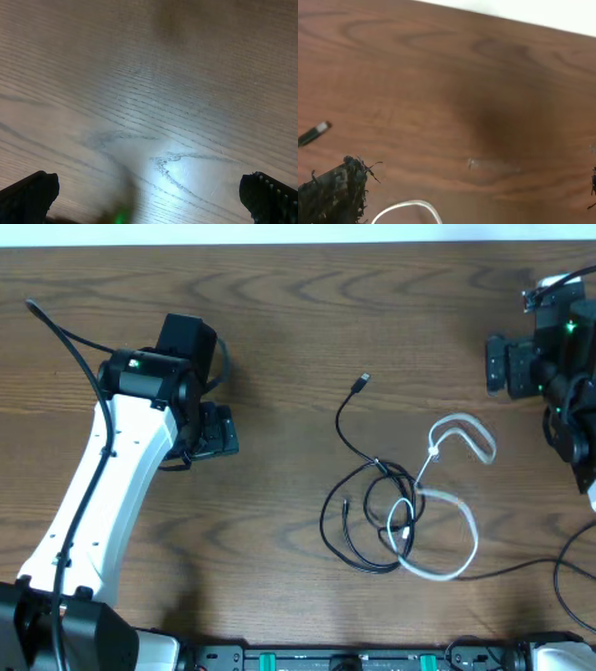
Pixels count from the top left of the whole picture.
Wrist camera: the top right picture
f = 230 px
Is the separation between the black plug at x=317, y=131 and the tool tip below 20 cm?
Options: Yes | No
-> No
